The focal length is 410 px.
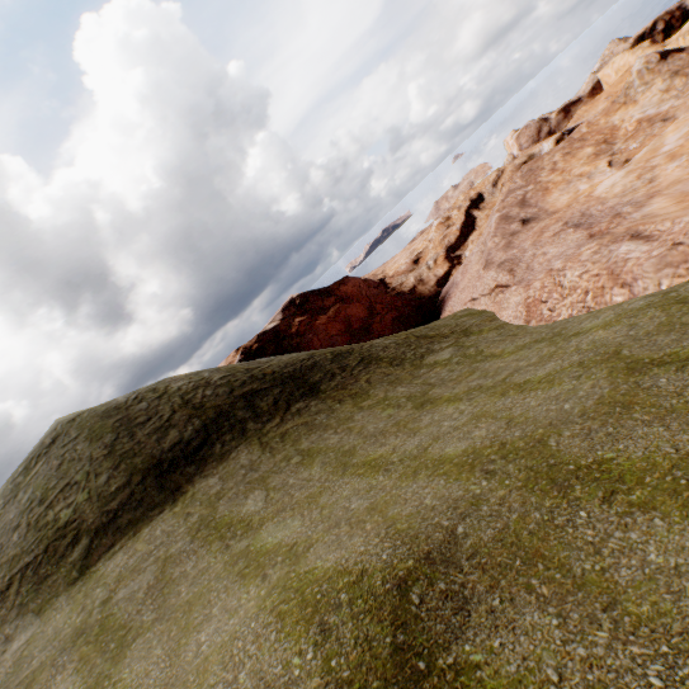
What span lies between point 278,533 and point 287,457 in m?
4.12

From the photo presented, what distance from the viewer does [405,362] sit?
17.2 metres

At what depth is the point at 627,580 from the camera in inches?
148

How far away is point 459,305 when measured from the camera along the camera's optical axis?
28672mm

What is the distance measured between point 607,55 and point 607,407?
8482cm

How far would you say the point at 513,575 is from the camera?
4.36 m

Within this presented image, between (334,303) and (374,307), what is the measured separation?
12.0 ft

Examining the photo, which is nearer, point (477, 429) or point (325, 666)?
point (325, 666)

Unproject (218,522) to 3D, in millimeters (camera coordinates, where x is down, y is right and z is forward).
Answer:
(4758, -3349, 11138)

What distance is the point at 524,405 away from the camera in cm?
812

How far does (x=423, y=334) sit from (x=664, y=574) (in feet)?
56.2

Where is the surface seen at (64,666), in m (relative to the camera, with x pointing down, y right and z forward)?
(6.75, -5.86, 8.89)

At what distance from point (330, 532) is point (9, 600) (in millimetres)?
11669

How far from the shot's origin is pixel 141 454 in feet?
51.0

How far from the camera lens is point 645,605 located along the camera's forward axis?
344 cm

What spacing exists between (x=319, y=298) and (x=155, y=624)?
2835cm

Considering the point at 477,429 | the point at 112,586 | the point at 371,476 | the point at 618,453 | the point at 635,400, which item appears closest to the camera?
the point at 618,453

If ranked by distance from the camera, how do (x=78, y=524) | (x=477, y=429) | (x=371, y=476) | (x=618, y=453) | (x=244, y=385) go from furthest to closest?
(x=244, y=385) → (x=78, y=524) → (x=371, y=476) → (x=477, y=429) → (x=618, y=453)

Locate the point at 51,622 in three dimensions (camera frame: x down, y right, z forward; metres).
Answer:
(7.24, -7.63, 11.05)

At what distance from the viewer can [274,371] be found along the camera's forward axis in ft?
62.3

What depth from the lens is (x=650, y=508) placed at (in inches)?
171

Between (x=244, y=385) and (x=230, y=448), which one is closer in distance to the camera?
(x=230, y=448)

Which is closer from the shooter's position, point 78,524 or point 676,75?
point 78,524
